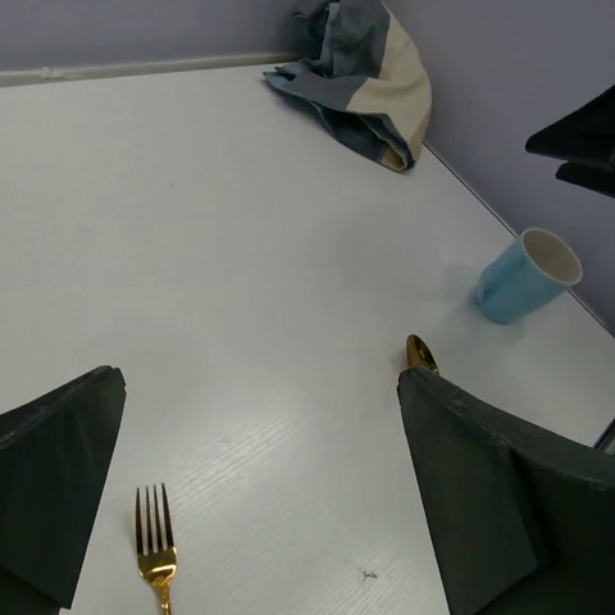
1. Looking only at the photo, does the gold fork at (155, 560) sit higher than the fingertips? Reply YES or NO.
NO
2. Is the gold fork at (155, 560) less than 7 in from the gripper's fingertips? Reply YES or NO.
NO
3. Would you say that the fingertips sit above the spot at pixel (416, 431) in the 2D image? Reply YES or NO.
YES
